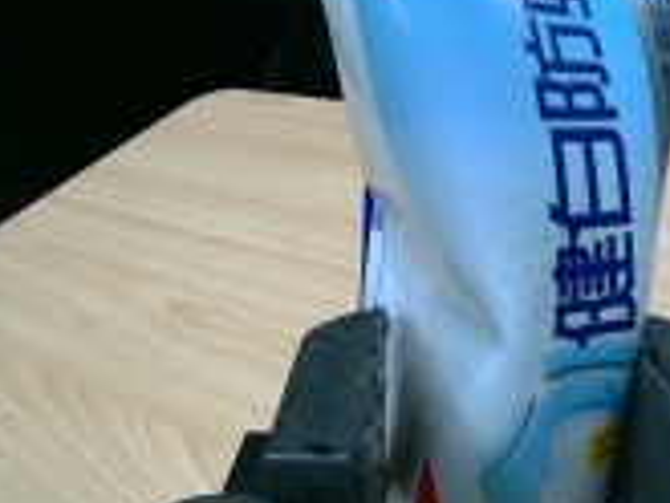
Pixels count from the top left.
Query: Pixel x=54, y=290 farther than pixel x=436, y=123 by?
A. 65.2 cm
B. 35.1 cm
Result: B.
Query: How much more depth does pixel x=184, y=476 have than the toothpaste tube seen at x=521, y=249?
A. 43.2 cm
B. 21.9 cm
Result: B.
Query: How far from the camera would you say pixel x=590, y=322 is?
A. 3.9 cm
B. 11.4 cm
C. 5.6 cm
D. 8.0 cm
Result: D.
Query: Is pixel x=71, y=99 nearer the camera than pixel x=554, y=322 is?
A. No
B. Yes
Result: A.
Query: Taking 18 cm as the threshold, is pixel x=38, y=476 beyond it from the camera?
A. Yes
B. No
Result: A.
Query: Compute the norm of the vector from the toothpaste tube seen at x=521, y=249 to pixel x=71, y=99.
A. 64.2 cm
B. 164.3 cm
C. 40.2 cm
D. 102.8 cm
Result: B.
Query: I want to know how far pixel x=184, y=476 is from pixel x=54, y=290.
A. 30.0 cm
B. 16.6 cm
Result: B.
